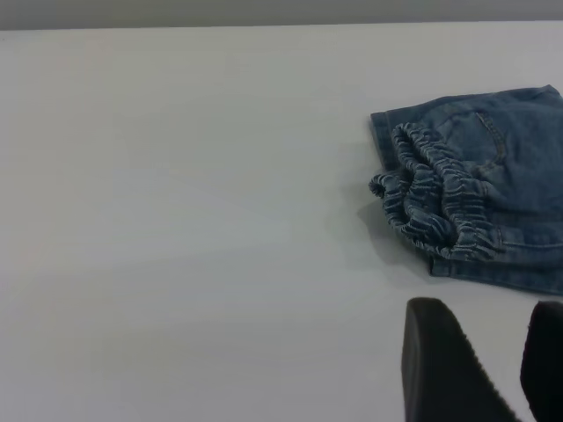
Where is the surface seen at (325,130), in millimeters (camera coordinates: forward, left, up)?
(609, -43, 98)

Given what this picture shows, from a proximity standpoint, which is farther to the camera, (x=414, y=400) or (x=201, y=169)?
(x=201, y=169)

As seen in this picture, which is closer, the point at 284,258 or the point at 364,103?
the point at 284,258

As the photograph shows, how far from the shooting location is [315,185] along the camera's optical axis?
1.829 feet

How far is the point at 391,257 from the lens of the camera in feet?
1.682

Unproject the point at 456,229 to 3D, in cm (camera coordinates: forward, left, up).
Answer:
(47.9, -15.0, -1.1)

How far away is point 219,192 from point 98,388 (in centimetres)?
21.4

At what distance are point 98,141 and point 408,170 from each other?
1.057 feet

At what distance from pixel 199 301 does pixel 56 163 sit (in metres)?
0.217

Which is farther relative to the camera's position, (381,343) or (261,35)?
(261,35)

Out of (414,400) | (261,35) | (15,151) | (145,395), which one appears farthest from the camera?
(261,35)

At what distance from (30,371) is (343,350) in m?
0.250

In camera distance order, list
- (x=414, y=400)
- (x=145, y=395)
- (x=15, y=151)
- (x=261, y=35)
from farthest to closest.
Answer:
(x=261, y=35) > (x=15, y=151) > (x=145, y=395) > (x=414, y=400)

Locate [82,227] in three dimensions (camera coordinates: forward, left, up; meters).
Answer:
(0.510, 0.192, -0.010)

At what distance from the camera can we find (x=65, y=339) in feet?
1.455

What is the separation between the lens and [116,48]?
26.12 inches

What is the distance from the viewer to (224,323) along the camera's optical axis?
460 mm

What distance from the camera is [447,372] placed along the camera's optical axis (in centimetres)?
9.1

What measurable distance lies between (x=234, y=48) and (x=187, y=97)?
107 millimetres

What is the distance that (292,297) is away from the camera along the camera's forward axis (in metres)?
0.477

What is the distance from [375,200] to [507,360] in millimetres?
193

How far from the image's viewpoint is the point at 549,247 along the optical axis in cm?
49.5

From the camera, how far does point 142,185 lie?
1.785ft
